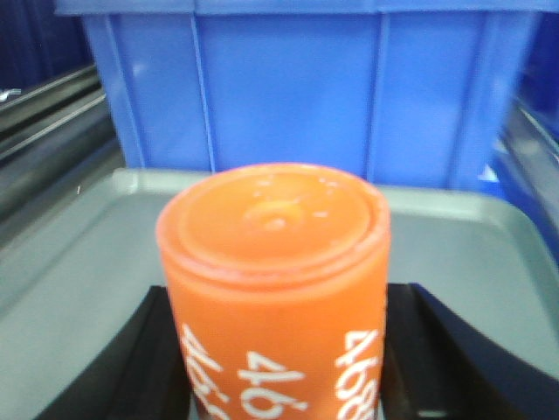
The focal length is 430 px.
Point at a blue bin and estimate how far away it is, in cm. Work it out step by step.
Position in the image: (387, 91)
Edges: (107, 94), (510, 94)
Span in pixels = 510 - 107 = 403 px
Physical span ≈ 32.5 cm
Distance = focal length × physical span / span in pixels = 430 × 32.5 / 403 = 34.7 cm
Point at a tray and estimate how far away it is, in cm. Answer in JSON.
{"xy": [79, 276], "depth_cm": 29.6}
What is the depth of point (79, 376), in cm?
7.5
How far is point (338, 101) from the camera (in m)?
0.346
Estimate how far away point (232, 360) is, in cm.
7.4
